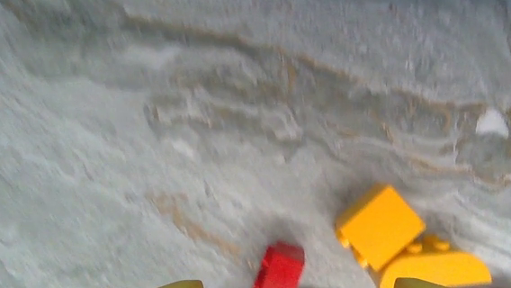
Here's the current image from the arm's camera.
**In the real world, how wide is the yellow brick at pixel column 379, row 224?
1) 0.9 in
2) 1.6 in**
2)

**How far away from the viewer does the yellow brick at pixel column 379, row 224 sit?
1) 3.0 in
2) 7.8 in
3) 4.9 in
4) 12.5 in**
2)

